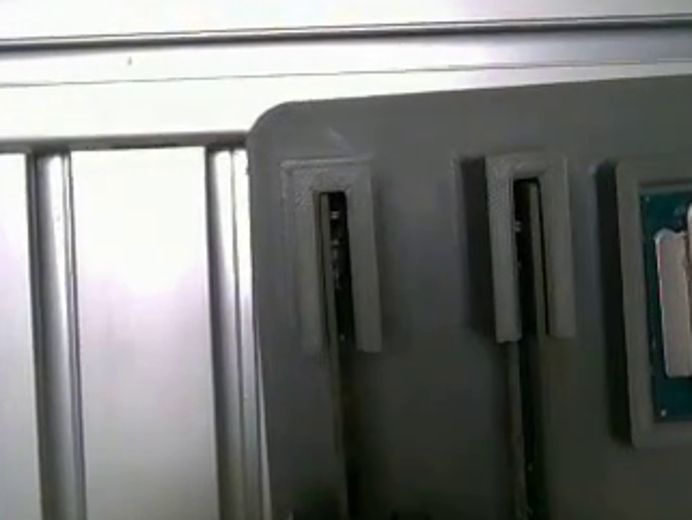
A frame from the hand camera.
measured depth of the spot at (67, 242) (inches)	7.3
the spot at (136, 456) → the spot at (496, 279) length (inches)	3.5
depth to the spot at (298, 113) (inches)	6.9
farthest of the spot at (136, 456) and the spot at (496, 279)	spot at (136, 456)
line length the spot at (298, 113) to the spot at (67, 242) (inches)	2.3
